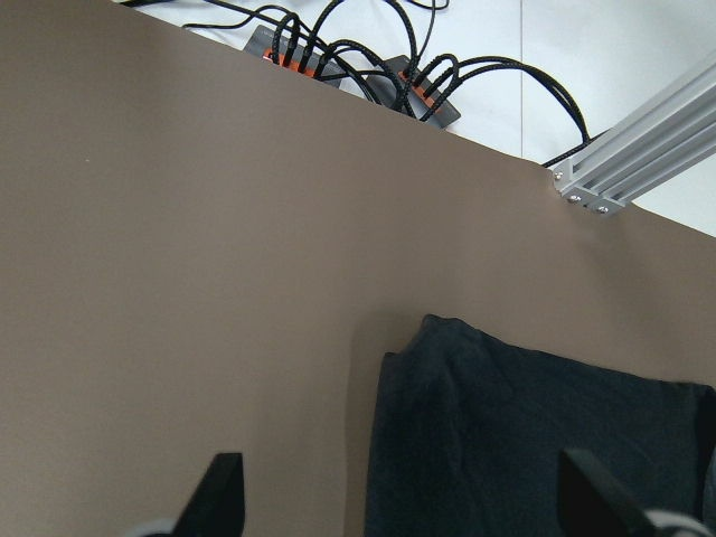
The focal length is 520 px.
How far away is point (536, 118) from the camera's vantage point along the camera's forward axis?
63.9 cm

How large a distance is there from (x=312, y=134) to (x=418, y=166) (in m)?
0.09

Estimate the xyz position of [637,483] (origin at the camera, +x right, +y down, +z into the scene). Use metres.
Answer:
(0.213, 0.163, 0.397)

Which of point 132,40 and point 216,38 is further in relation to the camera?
point 216,38

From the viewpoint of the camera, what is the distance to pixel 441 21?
637 millimetres

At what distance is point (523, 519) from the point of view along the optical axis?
34.6 cm

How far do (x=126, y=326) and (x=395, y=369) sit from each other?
6.78 inches

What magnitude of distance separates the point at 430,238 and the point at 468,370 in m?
0.11

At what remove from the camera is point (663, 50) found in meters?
0.82

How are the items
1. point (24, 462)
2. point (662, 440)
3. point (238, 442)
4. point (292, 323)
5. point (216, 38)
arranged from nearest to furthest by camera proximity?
point (24, 462)
point (238, 442)
point (292, 323)
point (662, 440)
point (216, 38)

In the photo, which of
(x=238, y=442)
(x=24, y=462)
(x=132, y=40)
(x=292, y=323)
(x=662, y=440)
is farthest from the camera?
(x=662, y=440)

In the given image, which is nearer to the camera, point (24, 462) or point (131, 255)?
point (24, 462)

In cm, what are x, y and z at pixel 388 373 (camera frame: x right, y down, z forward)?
(2.1, 6.9, 35.4)

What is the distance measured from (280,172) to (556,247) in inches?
9.95

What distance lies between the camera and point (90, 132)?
339mm

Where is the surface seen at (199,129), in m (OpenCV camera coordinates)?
(-0.113, -0.101, 0.370)

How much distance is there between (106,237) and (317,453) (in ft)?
0.60

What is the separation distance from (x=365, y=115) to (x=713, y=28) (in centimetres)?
87.0

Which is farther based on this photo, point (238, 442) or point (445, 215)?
point (445, 215)

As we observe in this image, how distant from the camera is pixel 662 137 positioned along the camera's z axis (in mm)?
400

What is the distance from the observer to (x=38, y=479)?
255 mm

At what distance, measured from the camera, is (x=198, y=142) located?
1.202 ft

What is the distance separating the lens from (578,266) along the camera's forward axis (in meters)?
0.47
